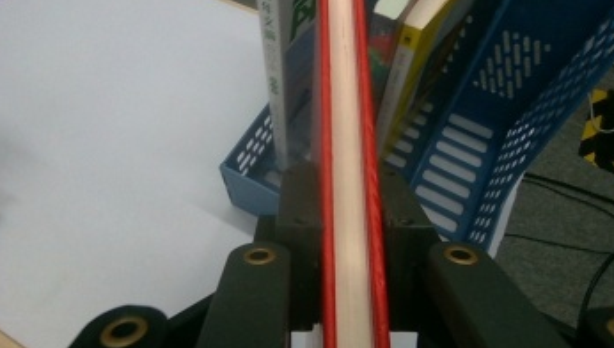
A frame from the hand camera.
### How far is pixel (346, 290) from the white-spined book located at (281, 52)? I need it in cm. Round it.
24 centimetres.

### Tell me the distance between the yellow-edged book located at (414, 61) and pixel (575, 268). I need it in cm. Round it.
108 centimetres.

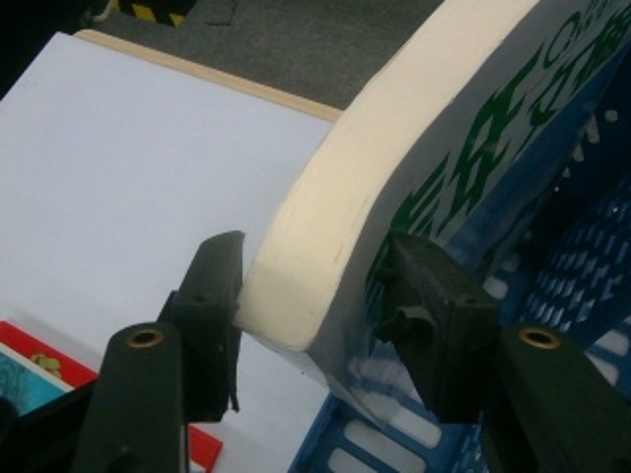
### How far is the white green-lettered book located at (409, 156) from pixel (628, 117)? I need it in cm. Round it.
20 centimetres.

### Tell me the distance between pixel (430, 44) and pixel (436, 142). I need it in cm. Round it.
2 centimetres.

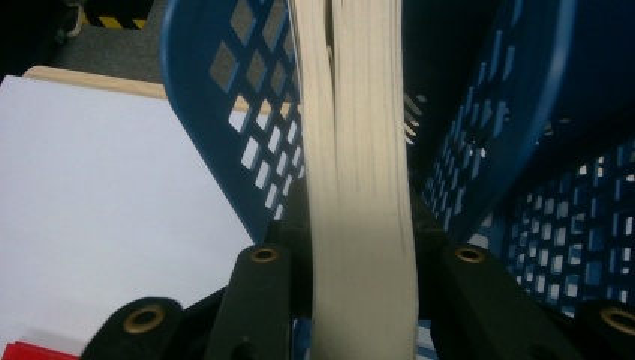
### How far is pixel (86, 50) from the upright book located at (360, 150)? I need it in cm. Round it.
167 centimetres.

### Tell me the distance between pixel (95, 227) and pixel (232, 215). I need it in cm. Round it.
17 centimetres.

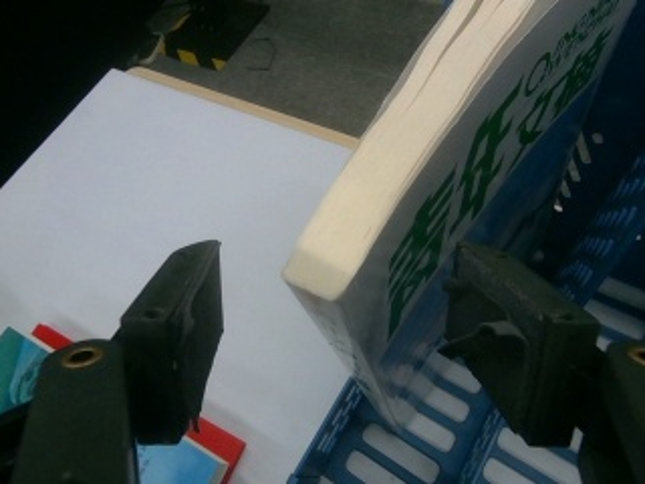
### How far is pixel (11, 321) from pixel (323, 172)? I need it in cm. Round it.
36 centimetres.

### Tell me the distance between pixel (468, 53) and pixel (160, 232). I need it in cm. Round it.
39 centimetres.

